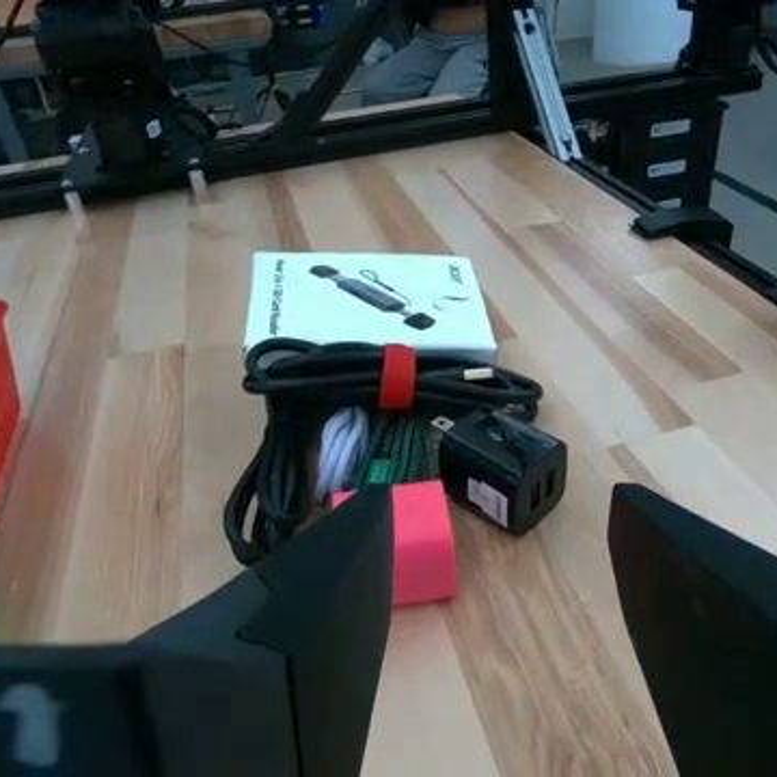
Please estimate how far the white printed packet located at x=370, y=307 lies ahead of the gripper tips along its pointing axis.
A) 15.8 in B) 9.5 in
B
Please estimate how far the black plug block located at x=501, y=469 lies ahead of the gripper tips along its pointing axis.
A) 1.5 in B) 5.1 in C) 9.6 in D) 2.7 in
B
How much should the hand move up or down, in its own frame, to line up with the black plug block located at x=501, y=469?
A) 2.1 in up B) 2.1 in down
B
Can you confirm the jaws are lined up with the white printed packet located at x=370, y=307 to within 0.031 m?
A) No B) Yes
A
